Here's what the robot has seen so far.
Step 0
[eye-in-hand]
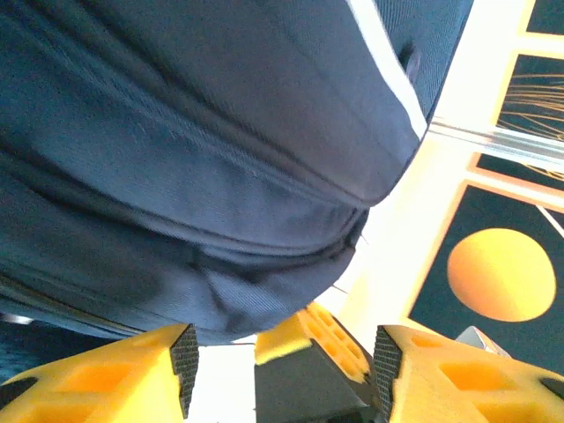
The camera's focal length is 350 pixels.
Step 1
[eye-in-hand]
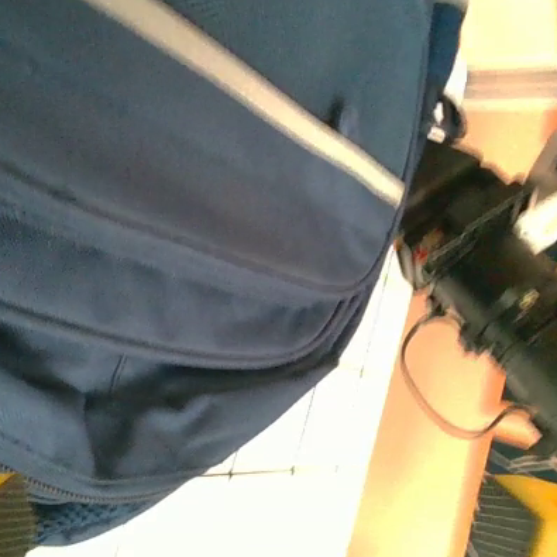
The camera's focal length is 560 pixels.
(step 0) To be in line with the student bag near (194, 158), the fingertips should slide 0.03 m left.
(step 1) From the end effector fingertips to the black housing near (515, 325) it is 0.23 m.
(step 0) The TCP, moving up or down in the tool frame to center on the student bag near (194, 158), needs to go 0.04 m up.
